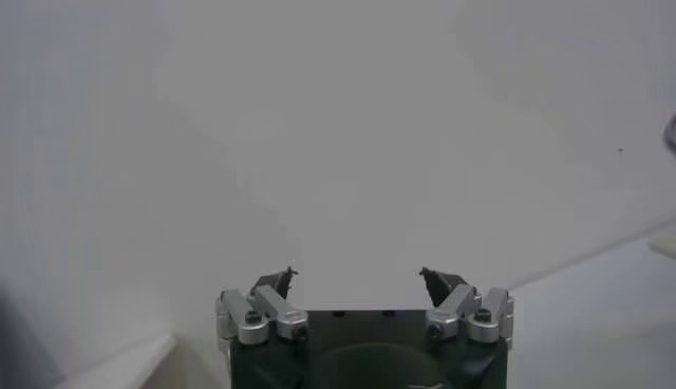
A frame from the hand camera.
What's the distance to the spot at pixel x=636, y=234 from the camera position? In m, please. ~0.50 m.
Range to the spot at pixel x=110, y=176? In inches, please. ~17 in.
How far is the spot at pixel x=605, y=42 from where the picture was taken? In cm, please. ~42 cm.
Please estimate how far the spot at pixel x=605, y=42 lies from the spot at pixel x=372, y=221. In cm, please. ~36 cm.
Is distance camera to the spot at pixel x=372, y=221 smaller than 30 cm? No.
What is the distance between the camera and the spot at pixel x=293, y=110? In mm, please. ~432 mm.
